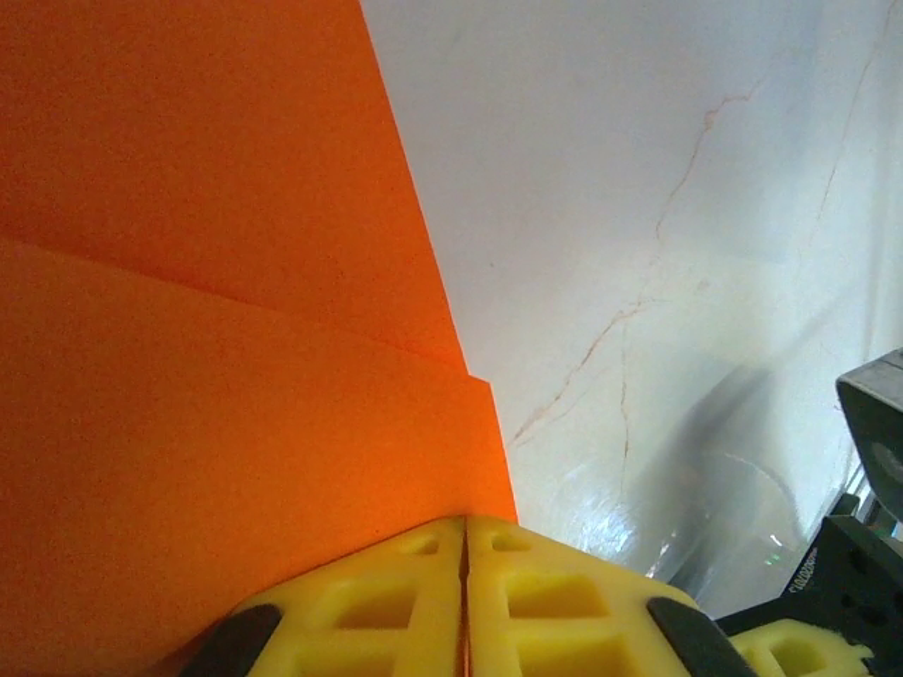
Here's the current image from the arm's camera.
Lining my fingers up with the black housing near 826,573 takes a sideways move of 11 cm right.
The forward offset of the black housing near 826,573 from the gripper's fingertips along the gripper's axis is 5 cm.
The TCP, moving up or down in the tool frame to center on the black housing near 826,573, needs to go 6 cm down.
